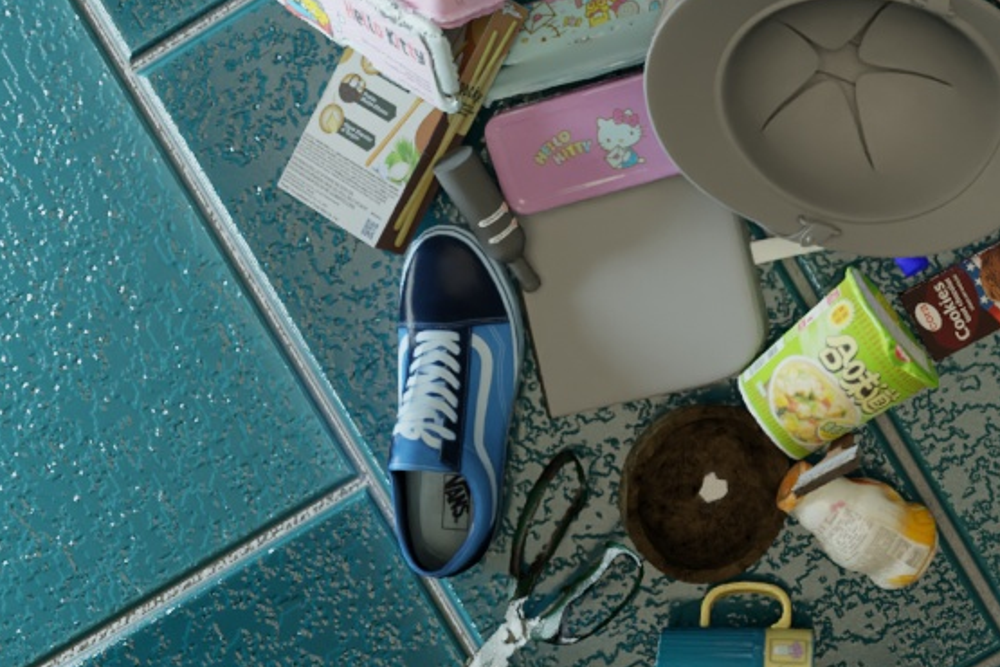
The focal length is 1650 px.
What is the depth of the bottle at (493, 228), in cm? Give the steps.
Opposite edges: (449, 156), (540, 288)
Physical size ≈ 10.8 cm
Apparent size = √((540 − 449)² + (288 − 156)²) = 160 px
Distance = focal length × physical size ÷ apparent size = 1650 × 10.8 ÷ 160 = 111.4 cm
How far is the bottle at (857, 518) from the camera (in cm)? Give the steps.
Opposite edges: (782, 483), (931, 560)
Physical size ≈ 11.3 cm
Apparent size = √((931 − 782)² + (560 − 483)²) = 168 px
Distance = focal length × physical size ÷ apparent size = 1650 × 11.3 ÷ 168 = 111.0 cm
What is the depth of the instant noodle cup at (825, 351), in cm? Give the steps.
Opposite edges: (760, 427), (900, 319)
Physical size ≈ 11.8 cm
Apparent size = √((900 − 760)² + (427 − 319)²) = 177 px
Distance = focal length × physical size ÷ apparent size = 1650 × 11.8 ÷ 177 = 110.0 cm
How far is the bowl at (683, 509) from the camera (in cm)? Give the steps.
Opposite edges: (705, 403), (705, 583)
Physical size ≈ 12.2 cm
Apparent size = 583 − 403 = 180 px
Distance = focal length × physical size ÷ apparent size = 1650 × 12.2 ÷ 180 = 111.8 cm
